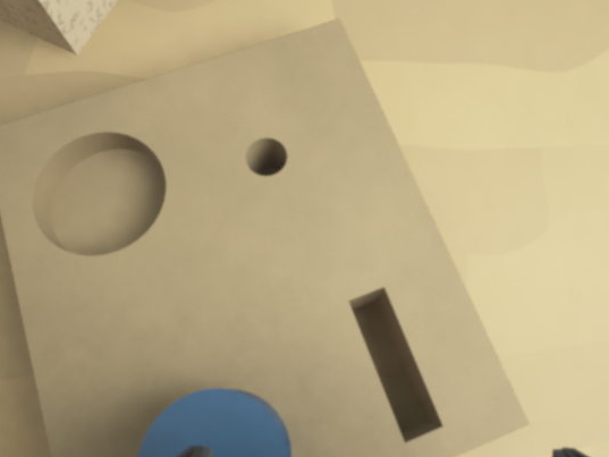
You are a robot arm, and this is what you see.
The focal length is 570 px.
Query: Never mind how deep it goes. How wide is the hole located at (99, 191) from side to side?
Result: Approx. 4.6 centimeters
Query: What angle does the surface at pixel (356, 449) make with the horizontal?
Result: Approx. 0 deg
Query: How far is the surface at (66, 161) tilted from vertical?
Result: Approx. 0 deg
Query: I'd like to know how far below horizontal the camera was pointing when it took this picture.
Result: Approx. 74 deg
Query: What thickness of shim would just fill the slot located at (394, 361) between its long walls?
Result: Approx. 1.3 centimeters
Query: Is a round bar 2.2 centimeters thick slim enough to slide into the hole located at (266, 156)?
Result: No
